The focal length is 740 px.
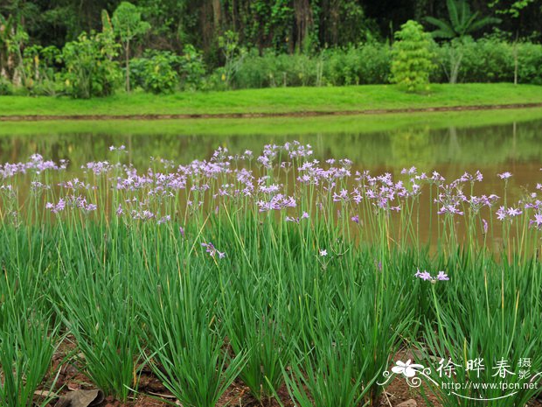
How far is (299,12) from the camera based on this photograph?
80.8 ft

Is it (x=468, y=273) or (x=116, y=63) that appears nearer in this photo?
(x=468, y=273)

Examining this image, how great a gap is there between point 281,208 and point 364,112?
52.8ft

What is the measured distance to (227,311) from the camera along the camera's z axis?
8.23 feet

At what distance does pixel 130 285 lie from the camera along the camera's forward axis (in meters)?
2.77

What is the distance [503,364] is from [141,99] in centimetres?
1748

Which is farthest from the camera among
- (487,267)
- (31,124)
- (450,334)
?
(31,124)

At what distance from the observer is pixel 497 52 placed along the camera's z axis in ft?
74.6

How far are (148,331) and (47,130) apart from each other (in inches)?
486

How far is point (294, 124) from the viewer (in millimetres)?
14869

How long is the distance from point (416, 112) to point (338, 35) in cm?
786

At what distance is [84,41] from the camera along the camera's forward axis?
18939 millimetres

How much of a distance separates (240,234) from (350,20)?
23.1m

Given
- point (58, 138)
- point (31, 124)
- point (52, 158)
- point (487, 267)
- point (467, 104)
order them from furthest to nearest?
point (467, 104)
point (31, 124)
point (58, 138)
point (52, 158)
point (487, 267)

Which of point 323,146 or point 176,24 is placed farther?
point 176,24

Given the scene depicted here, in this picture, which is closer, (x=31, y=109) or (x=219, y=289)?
(x=219, y=289)

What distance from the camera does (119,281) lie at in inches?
112

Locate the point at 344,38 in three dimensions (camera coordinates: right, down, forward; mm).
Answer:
(2525, -5621, 25342)

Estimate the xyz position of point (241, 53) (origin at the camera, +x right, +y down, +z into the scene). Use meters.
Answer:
(-0.94, -4.78, 23.66)

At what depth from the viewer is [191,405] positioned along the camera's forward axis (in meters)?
2.29

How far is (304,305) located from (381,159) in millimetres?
6734

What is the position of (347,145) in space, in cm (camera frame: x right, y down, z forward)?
(111, -84, 1073)

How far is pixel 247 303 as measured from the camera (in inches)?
102
